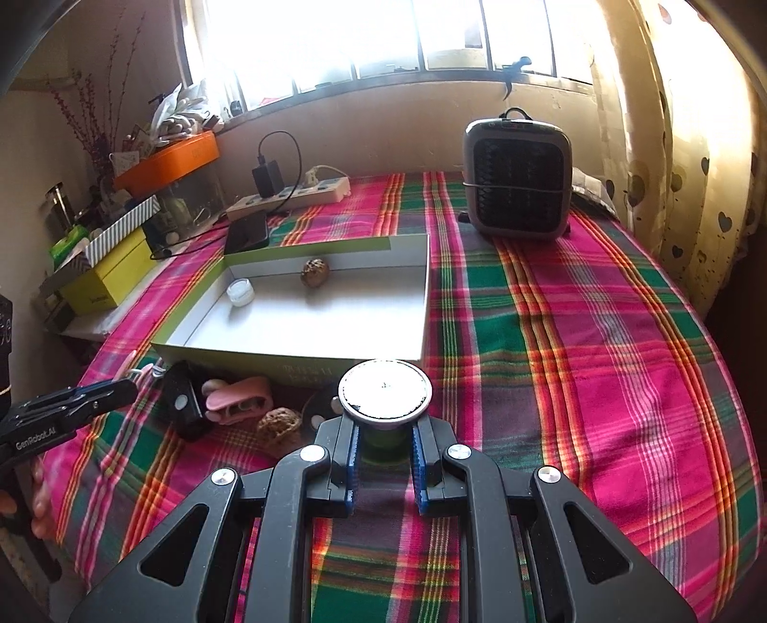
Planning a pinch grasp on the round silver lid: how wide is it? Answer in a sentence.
The real width of the round silver lid is roughly 3.4 centimetres.
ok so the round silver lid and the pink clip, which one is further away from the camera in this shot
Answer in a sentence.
Looking at the round silver lid and the pink clip, the one further back is the pink clip.
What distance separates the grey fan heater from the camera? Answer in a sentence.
Along the camera's viewing axis, the grey fan heater is 25.0 centimetres out.
